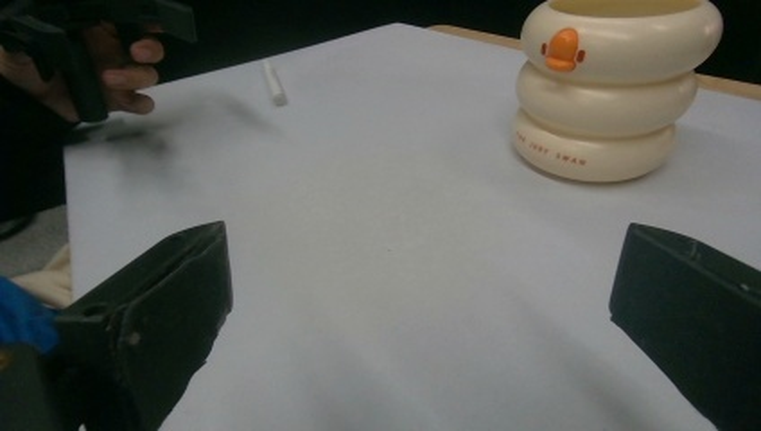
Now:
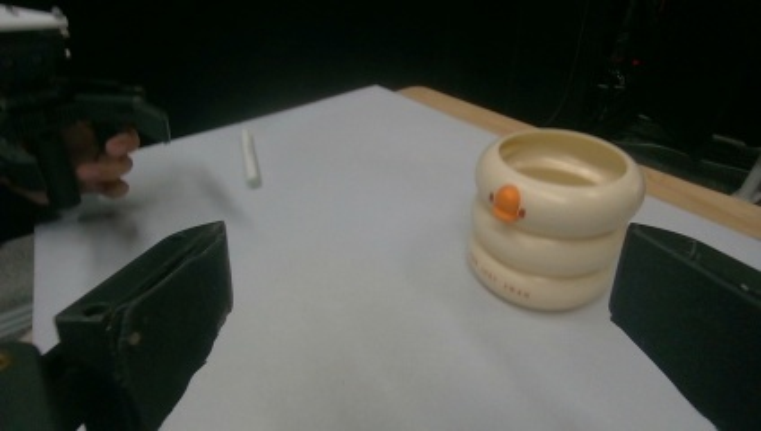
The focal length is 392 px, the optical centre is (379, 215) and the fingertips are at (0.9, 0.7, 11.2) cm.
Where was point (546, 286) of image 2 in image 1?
[605, 151]
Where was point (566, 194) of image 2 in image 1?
[630, 29]
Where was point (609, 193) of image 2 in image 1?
[680, 25]
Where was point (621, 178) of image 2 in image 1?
[695, 9]
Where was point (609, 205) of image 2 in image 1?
[680, 39]
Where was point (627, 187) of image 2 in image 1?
[701, 21]
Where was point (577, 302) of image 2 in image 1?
[640, 171]
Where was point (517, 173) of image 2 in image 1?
[574, 15]
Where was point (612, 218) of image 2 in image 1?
[684, 57]
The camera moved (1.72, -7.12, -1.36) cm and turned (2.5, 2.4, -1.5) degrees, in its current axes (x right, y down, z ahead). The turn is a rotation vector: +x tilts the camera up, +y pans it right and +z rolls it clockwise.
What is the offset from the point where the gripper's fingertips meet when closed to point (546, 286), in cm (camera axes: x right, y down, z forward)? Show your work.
Same point in image 1: (605, 151)
Lens distortion: small
With the camera's turn undone = (605, 151) rotated by (-2.5, -2.4, 1.5) degrees = (584, 175)
Shift in y = 175 - 286 = -111 px
Pixels from centre = 175 - 215 = -40 px
Depth = (focal length * move down - pixels from centre * move ahead) / shift = (392 * (-7.12) - (-40) * (-1.36)) / (-111) = (-2791.04 - 54.4) / (-111) = -2845.44 / (-111) = 25.6 cm
Right of the camera = (x - centre x) * depth / focal length = (546 - 379) * 25.6 / 392 = 10.9 cm
Down from the camera = (y - centre y) * depth / focal length = (286 - 215) * 25.6 / 392 = 4.6 cm
Offset = (right, down, depth) - fingertips = (10.9, 4.6, 25.6) - (0.9, 0.7, 11.2) = (10.0, 3.9, 14.4) cm
Between the fingers? no
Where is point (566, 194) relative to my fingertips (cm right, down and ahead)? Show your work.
Same point in image 1: (630, 29)
Lens distortion: small
With the camera's turn undone = (630, 29) rotated by (-2.5, -2.4, 1.5) degrees = (607, 60)
Shift in y = 60 - 194 = -134 px
Pixels from centre = 60 - 215 = -155 px
Depth = (focal length * move down - pixels from centre * move ahead) / shift = (392 * (-7.12) - (-155) * (-1.36)) / (-134) = (-2791.04 - 210.8) / (-134) = -3001.84 / (-134) = 22.4 cm
Right of the camera = (x - centre x) * depth / focal length = (566 - 379) * 22.4 / 392 = 10.7 cm
Down from the camera = (y - centre y) * depth / focal length = (194 - 215) * 22.4 / 392 = -1.2 cm
Offset = (right, down, depth) - fingertips = (10.7, -1.2, 22.4) - (0.9, 0.7, 11.2) = (9.8, -1.9, 11.2) cm
Between the fingers? no
